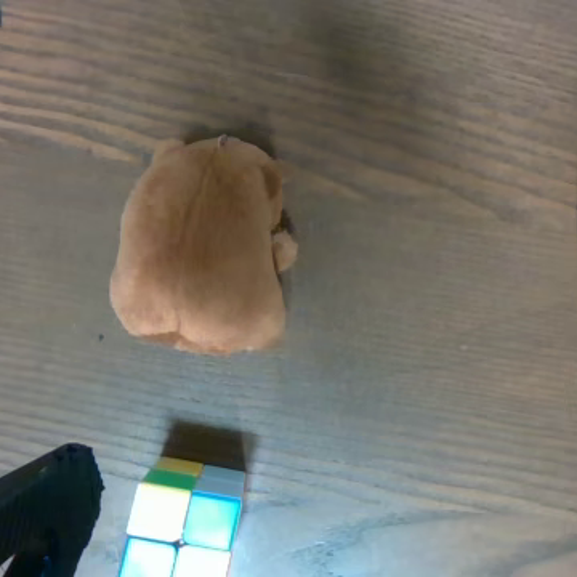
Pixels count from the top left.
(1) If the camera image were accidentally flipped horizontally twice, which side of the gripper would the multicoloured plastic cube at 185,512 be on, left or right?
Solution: left
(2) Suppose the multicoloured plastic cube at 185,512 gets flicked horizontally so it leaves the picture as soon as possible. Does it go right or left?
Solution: left
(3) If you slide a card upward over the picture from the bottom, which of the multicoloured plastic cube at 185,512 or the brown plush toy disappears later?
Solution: the brown plush toy
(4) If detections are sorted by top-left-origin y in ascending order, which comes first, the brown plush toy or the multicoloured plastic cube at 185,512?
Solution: the brown plush toy
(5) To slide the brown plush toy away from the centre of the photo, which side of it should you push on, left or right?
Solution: right
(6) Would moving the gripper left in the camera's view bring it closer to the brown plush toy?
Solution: yes
